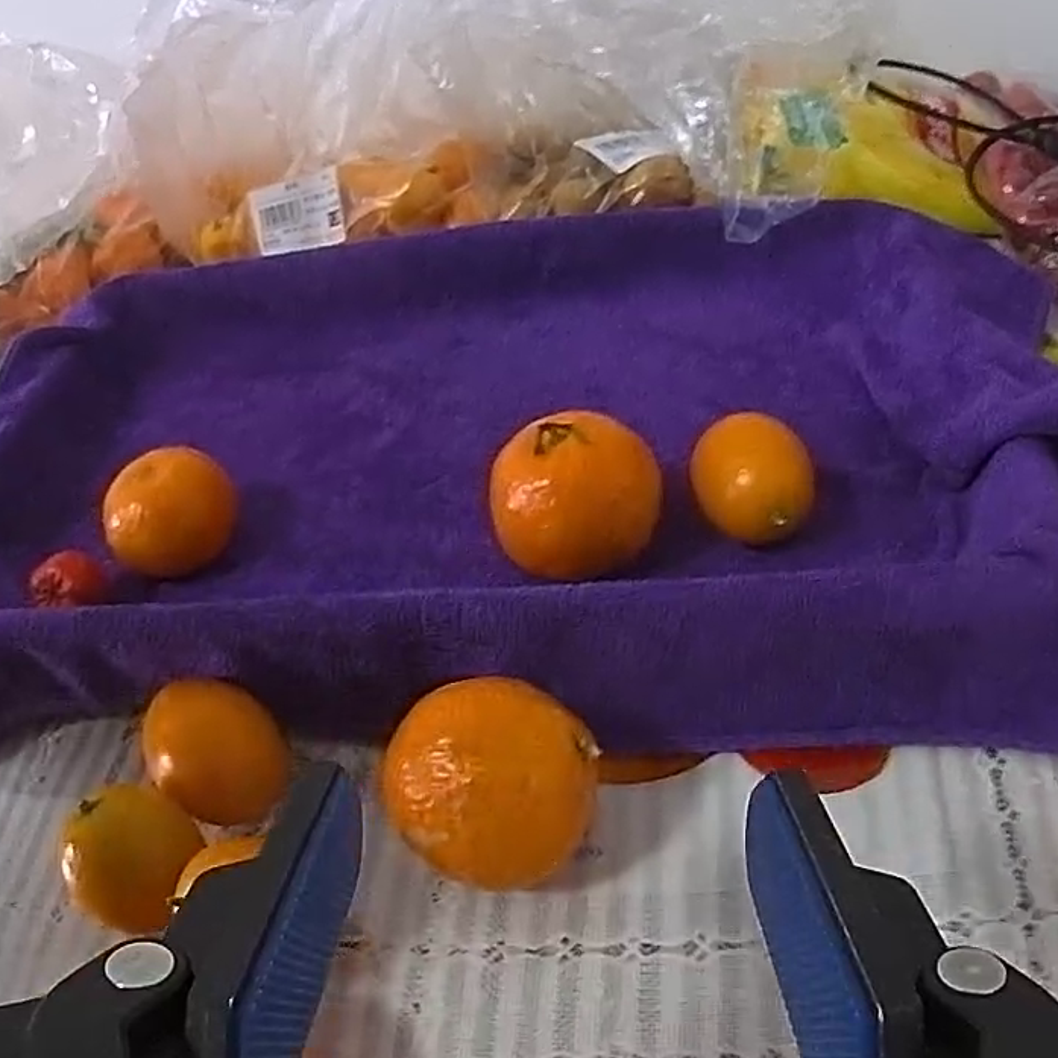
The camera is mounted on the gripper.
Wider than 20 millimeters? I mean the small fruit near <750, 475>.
yes

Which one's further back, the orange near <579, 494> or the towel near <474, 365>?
the towel

